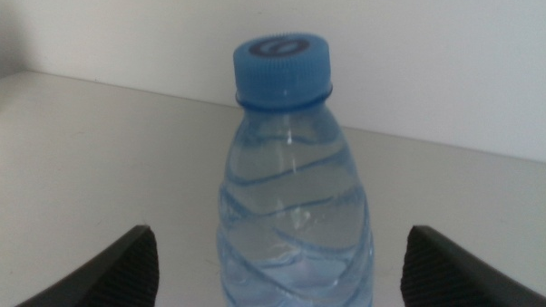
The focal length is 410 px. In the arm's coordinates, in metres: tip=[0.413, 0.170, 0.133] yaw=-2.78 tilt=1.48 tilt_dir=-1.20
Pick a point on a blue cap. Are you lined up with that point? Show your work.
Blue cap: pixel (281, 62)
Going straight down, the gripper lands: below the image
Error right in the image ≈ 0.012 m
Error up in the image ≈ 0.313 m
Image right, in the arm's axes = (cos(yaw), sin(yaw)) = (cos(-2.78), sin(-2.78)) = (-0.935, -0.354)
Image up, in the arm's axes = (-sin(yaw), cos(yaw)) = (0.354, -0.935)
Move = error right × image right + error up × image up = 0.012 × (-0.935, -0.354) + 0.313 × (0.354, -0.935) = (0.100, -0.297) m
New position = tip + move = (0.413, 0.170) + (0.100, -0.297) = (0.513, -0.127) m
Distance to move = √(0.100² + (-0.297)²) = 0.313 m
Lined up (within 0.02 m)? 0.313 ≥ 0.02, so no
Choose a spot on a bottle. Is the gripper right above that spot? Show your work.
Bottle: pixel (295, 239)
Going straight down, the gripper lands: below the image
Error right in the image ≈ 0.011 m
Error up in the image ≈ 0.137 m
Image right, in the arm's axes = (cos(yaw), sin(yaw)) = (cos(-2.78), sin(-2.78)) = (-0.935, -0.354)
Image up, in the arm's axes = (-sin(yaw), cos(yaw)) = (0.354, -0.935)
Move = error right × image right + error up × image up = 0.011 × (-0.935, -0.354) + 0.137 × (0.354, -0.935) = (0.038, -0.132) m
New position = tip + move = (0.413, 0.170) + (0.038, -0.132) = (0.451, 0.038) m
Distance to move = √(0.038² + (-0.132)²) = 0.137 m
Lined up (within 0.02 m)? 0.137 ≥ 0.02, so no
